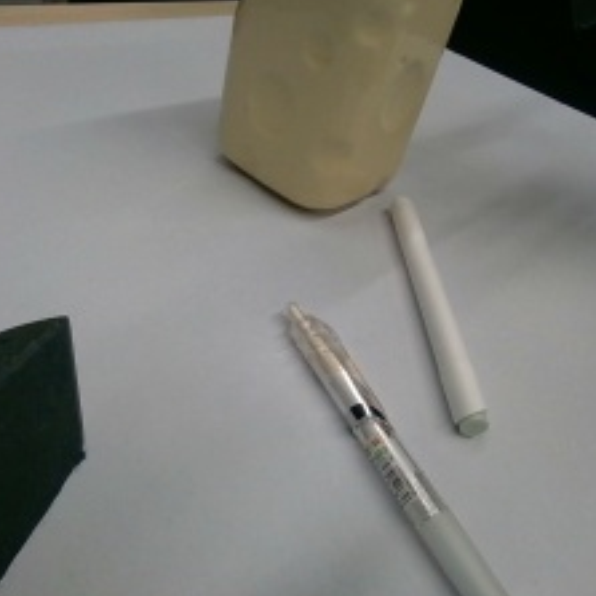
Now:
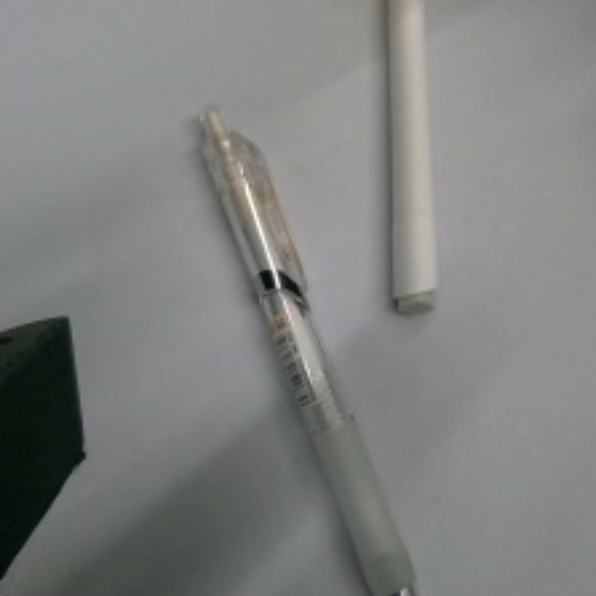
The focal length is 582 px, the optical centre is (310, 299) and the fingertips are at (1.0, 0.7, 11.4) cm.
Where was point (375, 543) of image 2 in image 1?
out of view
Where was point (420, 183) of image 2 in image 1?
[454, 337]
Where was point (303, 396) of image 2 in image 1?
[405, 495]
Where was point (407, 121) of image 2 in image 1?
[432, 299]
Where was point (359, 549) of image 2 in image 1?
out of view
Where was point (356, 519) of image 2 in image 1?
[467, 586]
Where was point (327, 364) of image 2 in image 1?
[417, 470]
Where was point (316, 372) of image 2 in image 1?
[410, 475]
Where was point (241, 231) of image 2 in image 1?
[329, 383]
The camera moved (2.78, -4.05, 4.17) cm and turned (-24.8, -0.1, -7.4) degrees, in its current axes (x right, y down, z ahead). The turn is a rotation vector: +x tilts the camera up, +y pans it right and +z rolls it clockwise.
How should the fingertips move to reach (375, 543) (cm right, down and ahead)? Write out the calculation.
Match in image 1: out of view, so can't triangulate
Estimated depth ≈ 13.4 cm
Right of the camera = (x - centre x) * depth / focal length = (375 - 310) * 13.4 / 582 = 1.5 cm
Down from the camera = (y - centre y) * depth / focal length = (543 - 299) * 13.4 / 582 = 5.6 cm
From the fingertips = (right, down, depth) - fingertips = (1.5, 5.6, 13.4) - (1.0, 0.7, 11.4) = (0.5, 4.9, 2.0) cm
Between the fingers? no
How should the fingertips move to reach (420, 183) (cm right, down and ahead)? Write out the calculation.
Match in image 1: (454, 337)
Lens distortion: small
Without the rotation = (454, 337) rotated by (24.8, 0.1, 7.4) degrees = (475, 96)
Parallax in y = 96 - 183 = -87 px
Pixels from centre = 96 - 299 = -203 px
Depth = (focal length * move down - pixels from centre * move ahead) / parallax = (582 * (-4.05) - (-203) * 4.17) / (-87) = (-2357.1 - (-846.51)) / (-87) = -1510.59 / (-87) = 17.4 cm
Right of the camera = (x - centre x) * depth / focal length = (420 - 310) * 17.4 / 582 = 3.3 cm
Down from the camera = (y - centre y) * depth / focal length = (183 - 299) * 17.4 / 582 = -3.5 cm
From the fingertips = (right, down, depth) - fingertips = (3.3, -3.5, 17.4) - (1.0, 0.7, 11.4) = (2.3, -4.2, 6.0) cm
Between the fingers? no
